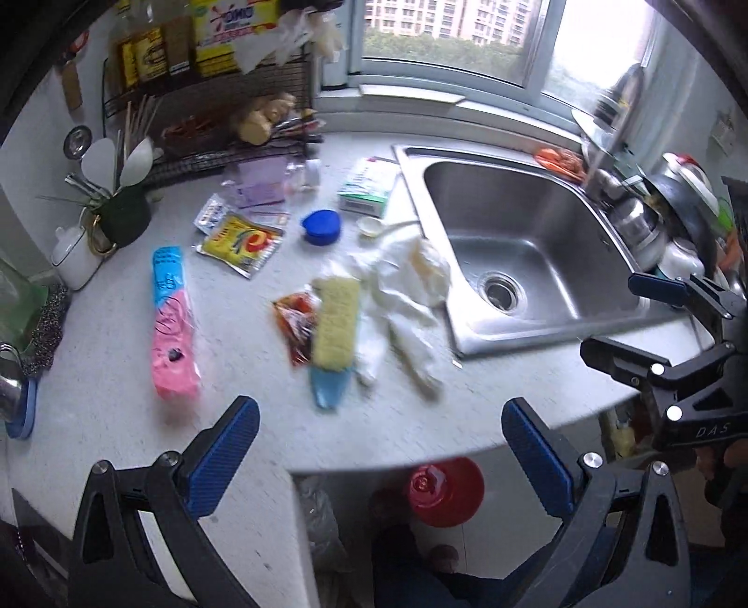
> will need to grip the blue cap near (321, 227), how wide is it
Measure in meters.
0.044m
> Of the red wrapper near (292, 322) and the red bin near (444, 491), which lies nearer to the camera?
The red wrapper
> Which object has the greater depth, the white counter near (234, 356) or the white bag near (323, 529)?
The white bag
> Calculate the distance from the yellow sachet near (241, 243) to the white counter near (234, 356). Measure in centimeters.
14.3cm
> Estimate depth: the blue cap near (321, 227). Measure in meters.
0.310m
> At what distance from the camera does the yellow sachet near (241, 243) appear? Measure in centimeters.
30.9cm
